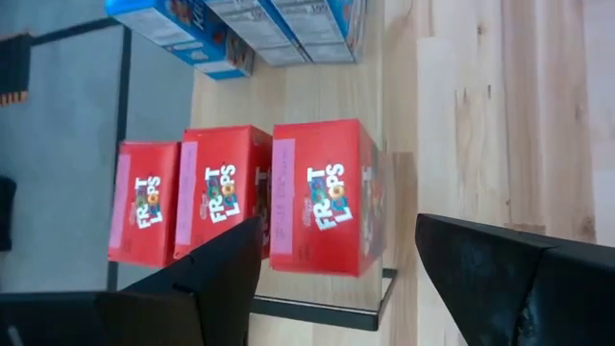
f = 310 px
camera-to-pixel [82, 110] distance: 184 centimeters
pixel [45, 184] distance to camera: 188 centimeters
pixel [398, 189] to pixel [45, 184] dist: 228 centimeters
